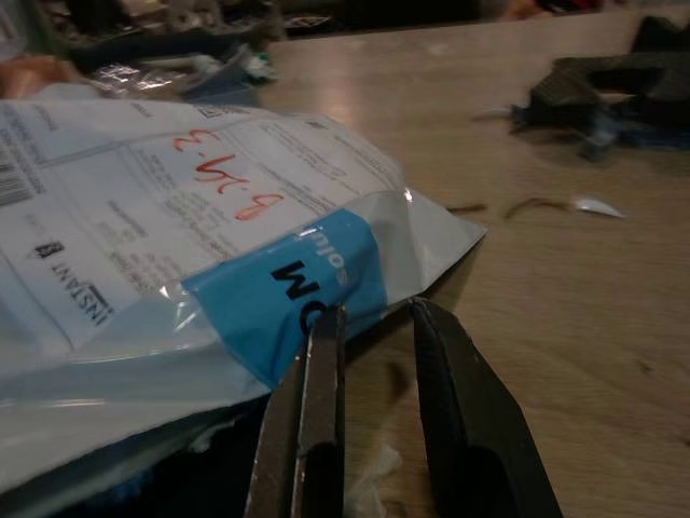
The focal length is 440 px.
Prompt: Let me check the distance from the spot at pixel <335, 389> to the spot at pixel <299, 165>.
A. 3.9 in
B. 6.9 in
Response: A. 3.9 in

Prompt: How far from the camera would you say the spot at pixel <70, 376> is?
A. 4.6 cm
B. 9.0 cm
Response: B. 9.0 cm

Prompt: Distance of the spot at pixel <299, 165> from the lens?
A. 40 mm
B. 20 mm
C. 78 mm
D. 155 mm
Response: D. 155 mm

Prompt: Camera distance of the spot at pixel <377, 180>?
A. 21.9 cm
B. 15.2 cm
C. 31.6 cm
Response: B. 15.2 cm

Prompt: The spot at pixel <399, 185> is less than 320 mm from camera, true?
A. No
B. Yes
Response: B. Yes

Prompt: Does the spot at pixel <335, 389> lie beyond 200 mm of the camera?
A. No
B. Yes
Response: A. No

